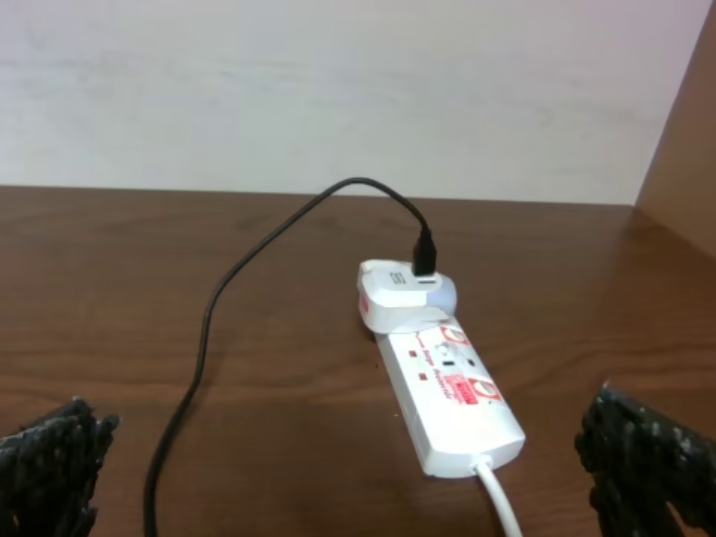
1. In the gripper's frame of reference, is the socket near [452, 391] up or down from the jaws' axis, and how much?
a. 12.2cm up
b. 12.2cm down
b. 12.2cm down
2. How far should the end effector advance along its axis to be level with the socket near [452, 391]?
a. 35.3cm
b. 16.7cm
b. 16.7cm
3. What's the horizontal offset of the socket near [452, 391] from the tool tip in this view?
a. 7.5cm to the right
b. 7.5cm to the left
a. 7.5cm to the right
